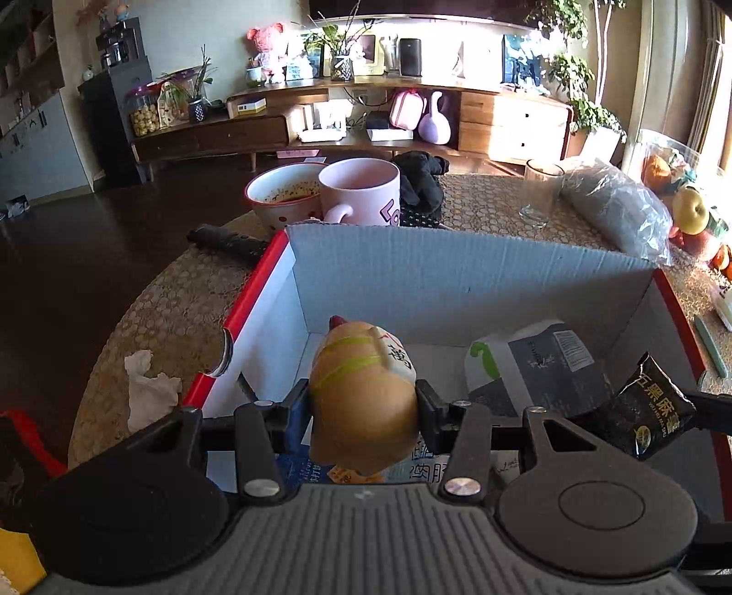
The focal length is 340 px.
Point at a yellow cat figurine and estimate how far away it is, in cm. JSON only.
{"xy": [361, 394], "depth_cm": 11.9}
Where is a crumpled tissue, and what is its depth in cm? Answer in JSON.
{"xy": [146, 389], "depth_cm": 22.9}
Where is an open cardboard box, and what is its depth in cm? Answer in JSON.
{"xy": [457, 270], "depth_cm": 22.3}
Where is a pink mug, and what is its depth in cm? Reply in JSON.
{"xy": [361, 192], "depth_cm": 29.7}
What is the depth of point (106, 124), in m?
1.58
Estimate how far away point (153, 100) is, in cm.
155.7
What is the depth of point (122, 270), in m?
1.29
